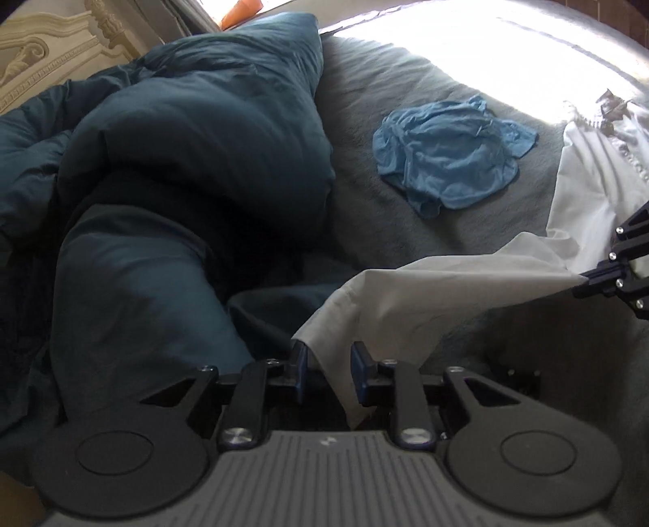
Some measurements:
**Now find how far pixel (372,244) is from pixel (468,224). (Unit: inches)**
Roughly 5.2 inches.

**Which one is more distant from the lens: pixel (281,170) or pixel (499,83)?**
Pixel (499,83).

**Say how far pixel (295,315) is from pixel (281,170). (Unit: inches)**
Roughly 4.8 inches.

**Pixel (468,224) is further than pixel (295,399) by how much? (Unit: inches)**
Roughly 10.4 inches.

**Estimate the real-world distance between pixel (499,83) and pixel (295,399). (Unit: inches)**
Roughly 27.3 inches.

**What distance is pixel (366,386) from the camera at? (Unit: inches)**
Roughly 3.8 inches.

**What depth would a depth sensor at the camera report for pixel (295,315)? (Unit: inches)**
Roughly 9.6 inches.

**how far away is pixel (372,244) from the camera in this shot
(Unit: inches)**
Roughly 15.3 inches.

